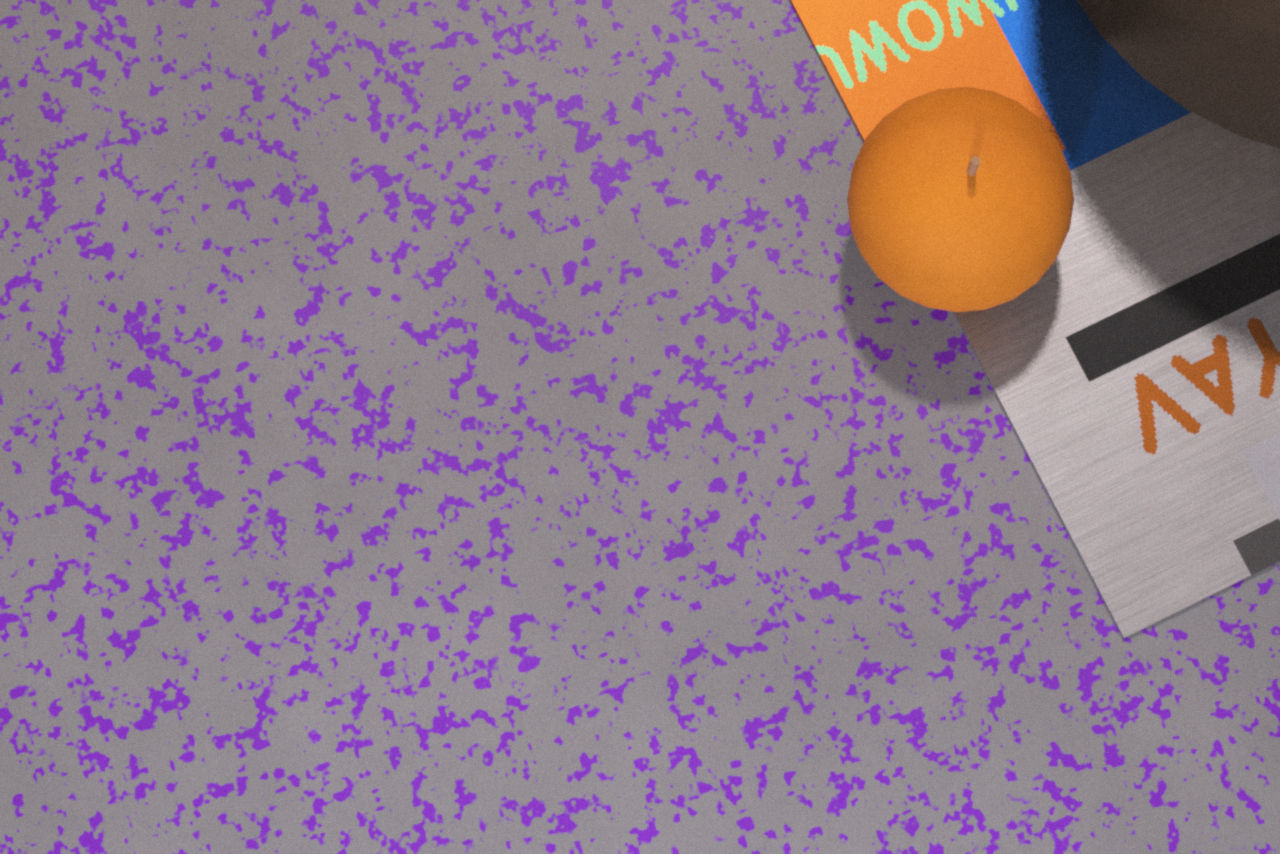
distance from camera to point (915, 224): 0.779 meters
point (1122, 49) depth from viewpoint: 0.838 meters
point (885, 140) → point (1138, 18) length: 0.083 meters
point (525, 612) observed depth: 0.814 meters
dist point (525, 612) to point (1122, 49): 0.237 meters
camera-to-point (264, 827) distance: 0.803 meters
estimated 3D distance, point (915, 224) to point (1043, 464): 0.087 meters
